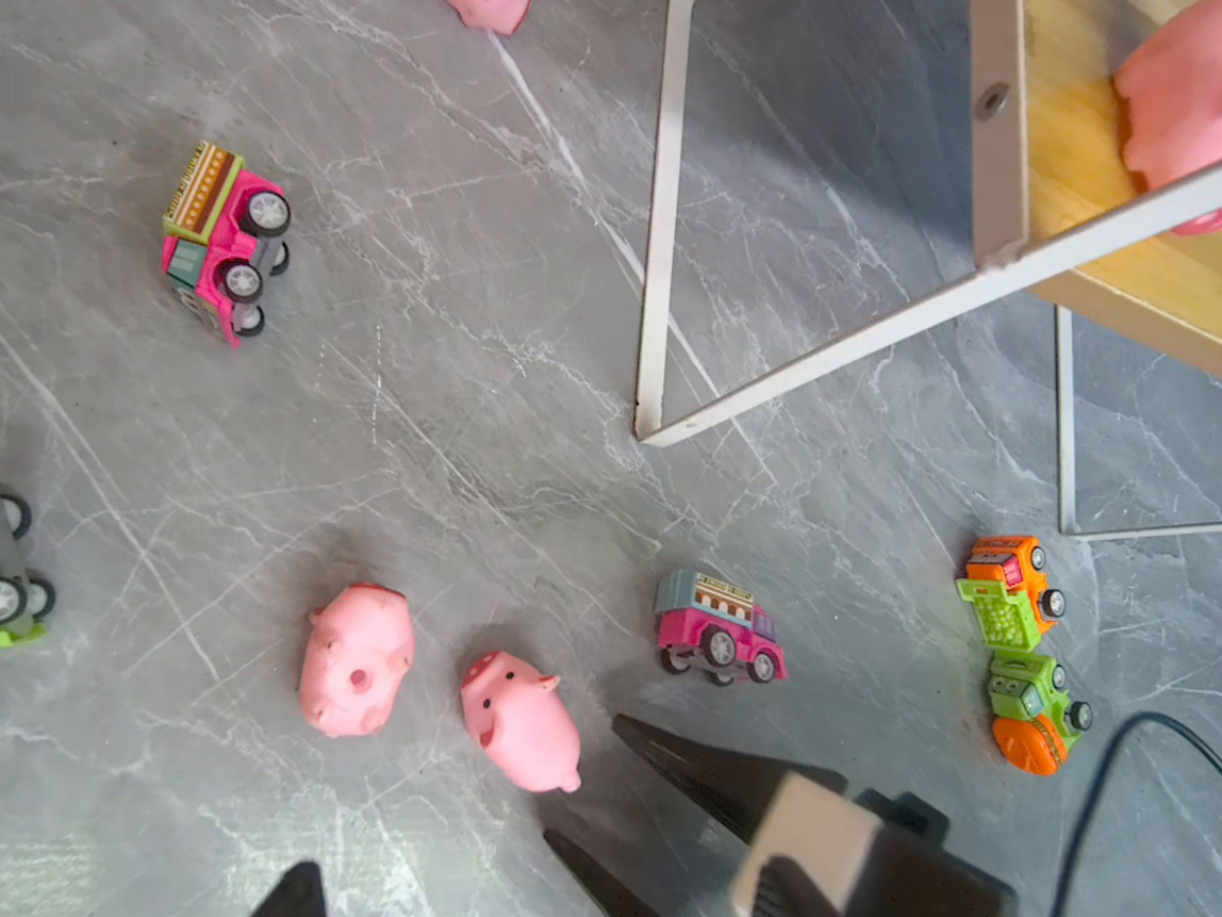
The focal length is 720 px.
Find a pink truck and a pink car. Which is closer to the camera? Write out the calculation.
Pink truck: at (716, 631), depth: about 26.7 cm
Pink car: at (227, 214), depth: about 21.7 cm
Compare the depths: 21.7 < 26.7
Closer to the camera: pink car
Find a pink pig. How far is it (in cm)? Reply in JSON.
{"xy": [1206, 85], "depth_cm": 15.5}
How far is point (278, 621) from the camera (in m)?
0.233
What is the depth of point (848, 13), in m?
0.388
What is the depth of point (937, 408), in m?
0.378
